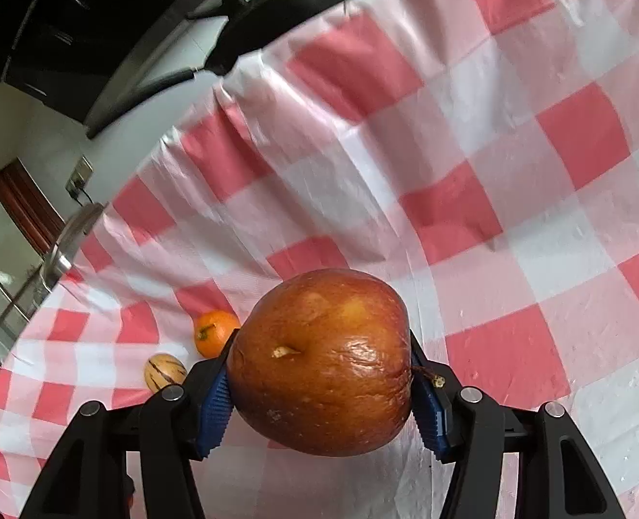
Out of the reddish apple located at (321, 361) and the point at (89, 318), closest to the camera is the reddish apple located at (321, 361).
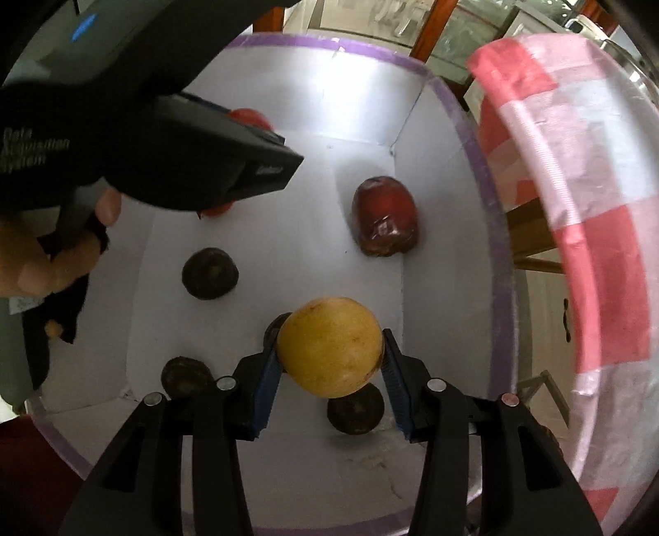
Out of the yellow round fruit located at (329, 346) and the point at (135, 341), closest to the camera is the yellow round fruit located at (329, 346).
